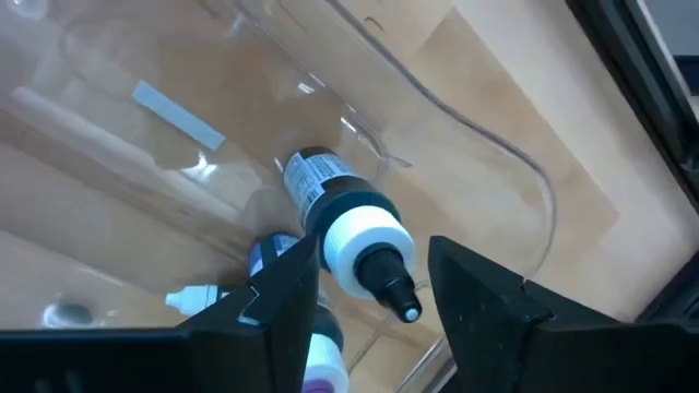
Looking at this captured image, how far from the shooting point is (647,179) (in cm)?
28.0

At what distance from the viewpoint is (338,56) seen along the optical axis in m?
0.185

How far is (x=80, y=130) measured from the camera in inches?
6.42

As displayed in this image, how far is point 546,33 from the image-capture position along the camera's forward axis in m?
0.214

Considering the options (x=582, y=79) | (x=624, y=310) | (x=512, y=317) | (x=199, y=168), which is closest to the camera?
(x=512, y=317)

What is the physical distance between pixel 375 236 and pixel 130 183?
0.136 metres

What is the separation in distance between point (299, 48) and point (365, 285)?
12.7 centimetres

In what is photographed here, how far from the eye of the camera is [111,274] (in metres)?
0.188

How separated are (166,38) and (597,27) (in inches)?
9.73

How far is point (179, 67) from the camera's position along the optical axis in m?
0.166

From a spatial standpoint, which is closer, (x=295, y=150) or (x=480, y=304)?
(x=480, y=304)

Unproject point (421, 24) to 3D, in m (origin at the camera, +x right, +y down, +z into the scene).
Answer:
(0.039, -0.093, 0.191)

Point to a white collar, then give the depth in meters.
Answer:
(352,231), 0.111 meters

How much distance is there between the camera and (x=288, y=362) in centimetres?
7.4

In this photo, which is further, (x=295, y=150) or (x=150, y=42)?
(x=295, y=150)

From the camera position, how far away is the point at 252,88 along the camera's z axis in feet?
0.585

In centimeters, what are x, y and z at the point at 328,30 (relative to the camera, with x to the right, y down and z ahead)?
(-1.0, -8.4, 17.9)

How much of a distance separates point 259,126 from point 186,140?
3.7cm
